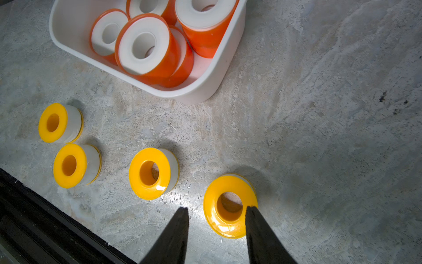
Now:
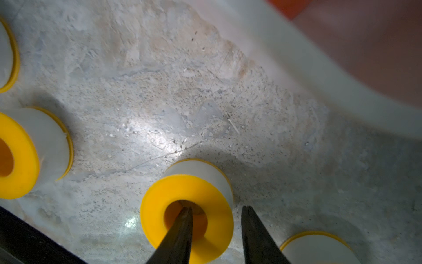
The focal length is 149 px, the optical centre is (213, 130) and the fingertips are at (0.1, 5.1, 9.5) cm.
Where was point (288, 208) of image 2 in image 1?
[207, 163]
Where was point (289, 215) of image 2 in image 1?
[209, 167]
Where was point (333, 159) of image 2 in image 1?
[220, 130]
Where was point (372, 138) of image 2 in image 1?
[234, 115]
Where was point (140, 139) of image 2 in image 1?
[132, 146]
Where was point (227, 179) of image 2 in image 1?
[174, 155]
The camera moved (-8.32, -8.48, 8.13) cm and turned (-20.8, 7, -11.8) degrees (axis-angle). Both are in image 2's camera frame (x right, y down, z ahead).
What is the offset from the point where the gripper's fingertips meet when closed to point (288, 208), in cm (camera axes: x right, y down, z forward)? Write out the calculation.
In image 1: (207, 163)
Lens distortion: small
Corrected for the turn = (207, 163) rotated by (20.8, -7, 11.8) degrees = (188, 105)
Parallax in y = 105 - 208 = -103 px
Pixels from centre = 105 - 130 = -25 px
Depth = (focal length * move down - pixels from centre * move ahead) / parallax = (149 * (-8.48) - (-25) * 8.13) / (-103) = (-1263.52 - (-203.25)) / (-103) = -1060.27 / (-103) = 10.3 cm
Right of the camera ~ 5.2 cm
Down from the camera ~ 5.0 cm
Offset = (right, down, depth) - fingertips = (5.2, 5.0, 10.3) - (0.1, 5.1, 9.5) = (5.1, -0.1, 0.8) cm
Is that point where the fingertips would close? no
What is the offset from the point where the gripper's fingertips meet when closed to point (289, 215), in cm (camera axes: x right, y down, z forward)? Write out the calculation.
In image 1: (209, 167)
Lens distortion: small
Corrected for the turn = (209, 167) rotated by (20.8, -7, 11.8) degrees = (189, 109)
Parallax in y = 109 - 215 = -106 px
Pixels from centre = 109 - 130 = -21 px
Depth = (focal length * move down - pixels from centre * move ahead) / parallax = (149 * (-8.48) - (-21) * 8.13) / (-106) = (-1263.52 - (-170.73)) / (-106) = -1092.79 / (-106) = 10.3 cm
Right of the camera ~ 5.3 cm
Down from the camera ~ 5.5 cm
Offset = (right, down, depth) - fingertips = (5.3, 5.5, 10.3) - (0.1, 5.1, 9.5) = (5.2, 0.4, 0.8) cm
Is that point where the fingertips would close? no
